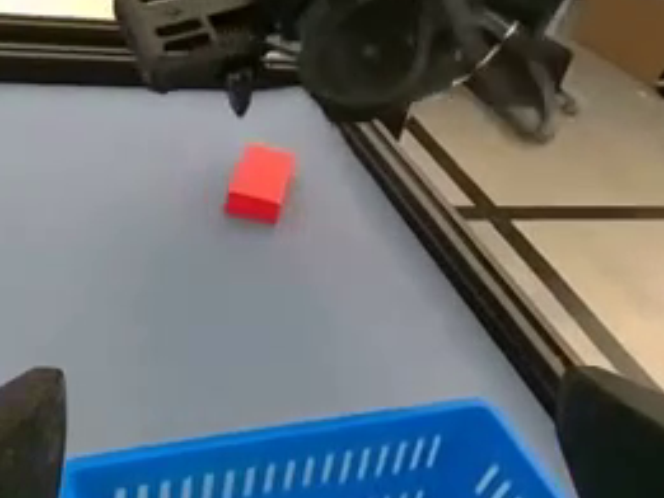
Depth reading at pixel 510,6?
Approx. 12.5 inches.
Depth reading at pixel 619,24?
Approx. 136.6 inches.
Depth reading at pixel 520,214?
Approx. 91.6 inches.
Depth reading at pixel 525,8?
Approx. 12.5 inches.
